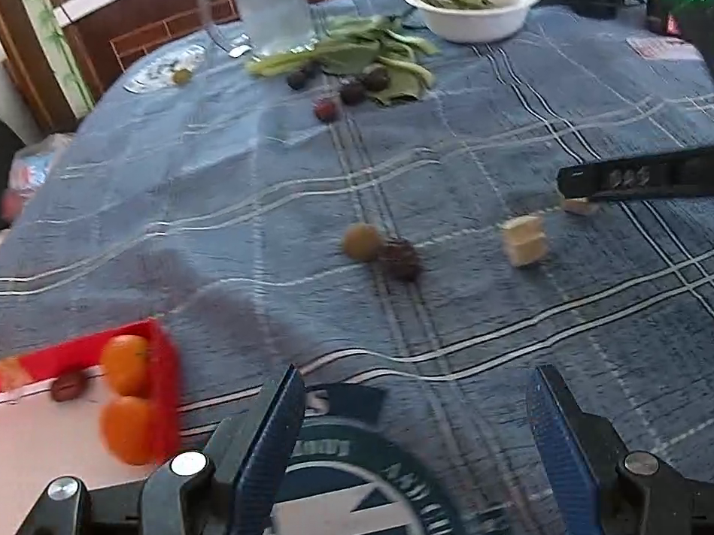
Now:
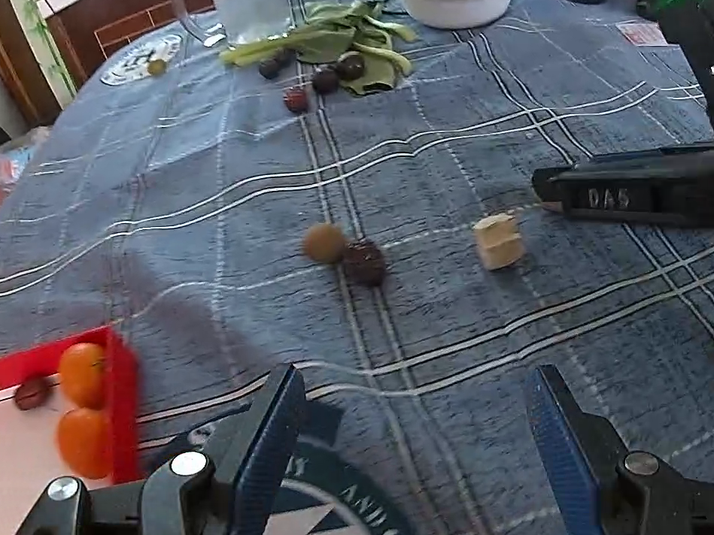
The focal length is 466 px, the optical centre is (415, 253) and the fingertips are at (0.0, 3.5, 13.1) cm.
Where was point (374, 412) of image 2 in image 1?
[416, 394]
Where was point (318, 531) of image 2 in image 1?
[362, 508]
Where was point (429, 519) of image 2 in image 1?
[469, 492]
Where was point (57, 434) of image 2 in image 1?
[101, 423]
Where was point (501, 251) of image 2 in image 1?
[527, 249]
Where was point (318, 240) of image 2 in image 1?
[355, 239]
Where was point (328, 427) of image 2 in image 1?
[371, 409]
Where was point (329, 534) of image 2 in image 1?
[372, 511]
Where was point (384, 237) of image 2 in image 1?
[417, 237]
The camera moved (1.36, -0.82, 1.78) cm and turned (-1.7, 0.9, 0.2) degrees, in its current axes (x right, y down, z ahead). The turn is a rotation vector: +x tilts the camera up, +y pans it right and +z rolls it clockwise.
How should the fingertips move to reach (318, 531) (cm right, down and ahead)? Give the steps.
Same point in image 1: (362, 508)
Lens distortion: too large to triangulate
Depth by eye ~ 15.4 cm
Right of the camera ~ -3.8 cm
Down from the camera ~ 10.8 cm
From the fingertips = (right, down, depth) - fingertips = (-3.8, 10.8, 15.4) - (0.0, 3.5, 13.1) = (-3.8, 7.3, 2.3) cm
Would the fingertips close on that exact spot? no
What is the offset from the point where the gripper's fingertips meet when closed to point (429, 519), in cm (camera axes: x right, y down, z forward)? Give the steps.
Same point in image 1: (469, 492)
Lens distortion: too large to triangulate
Depth by eye ~ 15.2 cm
Right of the camera ~ 0.5 cm
Down from the camera ~ 9.9 cm
From the fingertips = (right, down, depth) - fingertips = (0.5, 9.9, 15.2) - (0.0, 3.5, 13.1) = (0.5, 6.4, 2.1) cm
Would the fingertips close on that exact spot? no
